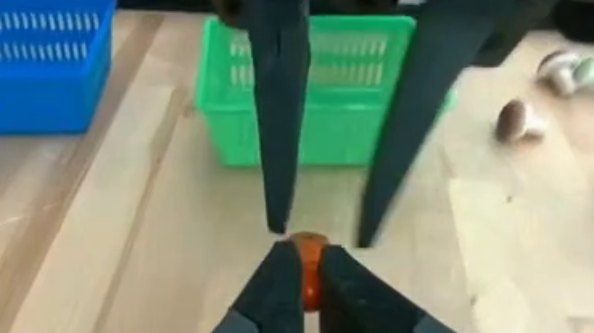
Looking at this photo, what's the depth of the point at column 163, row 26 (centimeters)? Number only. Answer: 48.4
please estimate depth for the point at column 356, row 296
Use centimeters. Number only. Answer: 8.1
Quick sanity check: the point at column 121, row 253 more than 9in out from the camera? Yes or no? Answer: Yes
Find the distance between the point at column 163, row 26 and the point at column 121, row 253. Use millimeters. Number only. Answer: 267
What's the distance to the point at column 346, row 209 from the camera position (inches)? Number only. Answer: 12.7
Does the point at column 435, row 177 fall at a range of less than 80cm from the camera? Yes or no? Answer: Yes
